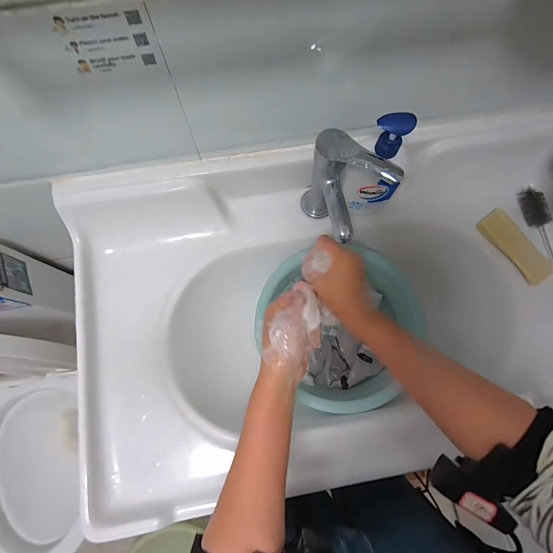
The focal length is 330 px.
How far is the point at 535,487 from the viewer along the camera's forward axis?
26.5cm

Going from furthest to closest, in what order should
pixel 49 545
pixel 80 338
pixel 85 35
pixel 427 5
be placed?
pixel 49 545 → pixel 80 338 → pixel 427 5 → pixel 85 35

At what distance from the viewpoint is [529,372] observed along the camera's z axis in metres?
0.54

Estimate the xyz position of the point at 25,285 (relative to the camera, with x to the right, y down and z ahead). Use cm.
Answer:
(-46.8, 1.6, 61.2)

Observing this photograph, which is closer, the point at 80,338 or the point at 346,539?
the point at 346,539

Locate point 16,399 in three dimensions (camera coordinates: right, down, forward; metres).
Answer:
(-0.678, 0.321, 0.855)

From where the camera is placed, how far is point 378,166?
0.39 metres

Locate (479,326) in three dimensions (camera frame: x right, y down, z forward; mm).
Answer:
(358, 88, 580)

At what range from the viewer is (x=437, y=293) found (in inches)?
24.30

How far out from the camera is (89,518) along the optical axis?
0.42 metres

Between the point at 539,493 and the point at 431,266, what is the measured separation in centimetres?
40.7

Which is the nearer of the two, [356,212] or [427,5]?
[427,5]

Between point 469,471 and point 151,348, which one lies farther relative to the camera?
point 151,348

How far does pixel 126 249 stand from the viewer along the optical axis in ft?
1.71

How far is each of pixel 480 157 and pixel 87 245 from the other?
25.54 inches

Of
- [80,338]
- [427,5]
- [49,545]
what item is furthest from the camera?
[49,545]

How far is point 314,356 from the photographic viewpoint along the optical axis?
572mm

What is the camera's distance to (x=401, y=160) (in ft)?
1.52

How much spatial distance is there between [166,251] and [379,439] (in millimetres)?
431

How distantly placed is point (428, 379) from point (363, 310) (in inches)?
3.75

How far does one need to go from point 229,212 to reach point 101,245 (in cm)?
20.6

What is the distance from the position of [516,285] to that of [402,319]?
7.33 inches

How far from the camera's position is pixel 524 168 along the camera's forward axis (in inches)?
21.85
